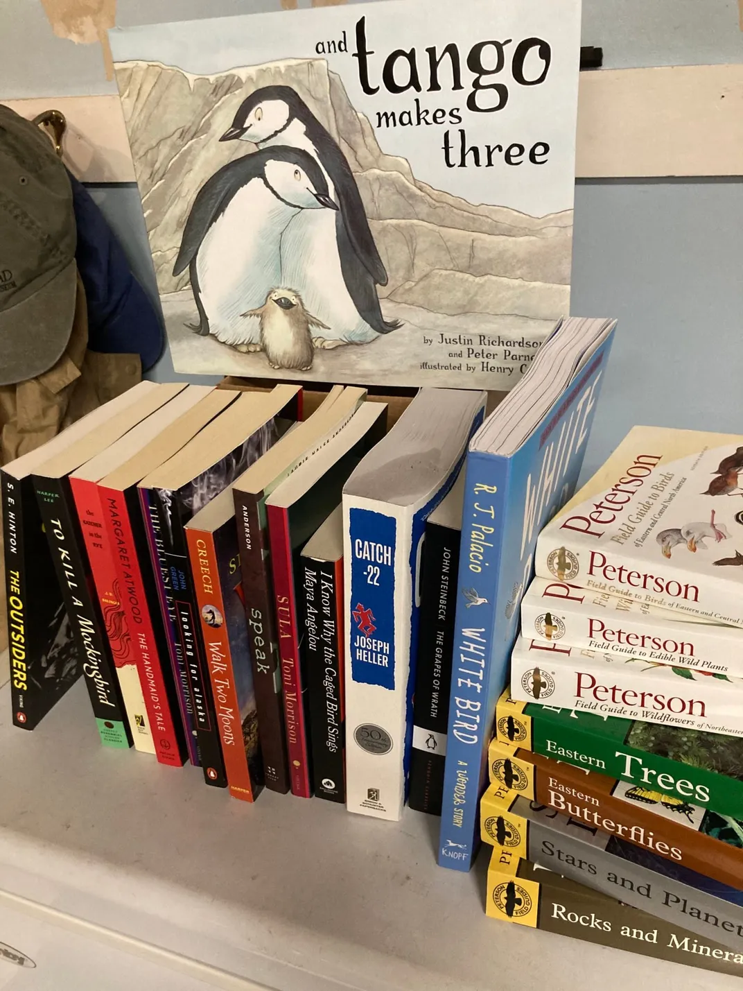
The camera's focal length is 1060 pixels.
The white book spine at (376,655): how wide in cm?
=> roughly 3.8 cm
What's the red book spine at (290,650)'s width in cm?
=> roughly 1.1 cm
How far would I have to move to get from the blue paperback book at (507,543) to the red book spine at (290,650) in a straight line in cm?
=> roughly 18.1 cm
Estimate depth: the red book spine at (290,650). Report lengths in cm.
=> roughly 67.2 cm
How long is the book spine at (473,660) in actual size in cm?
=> roughly 23.5 cm
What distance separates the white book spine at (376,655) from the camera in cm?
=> roughly 64.3 cm
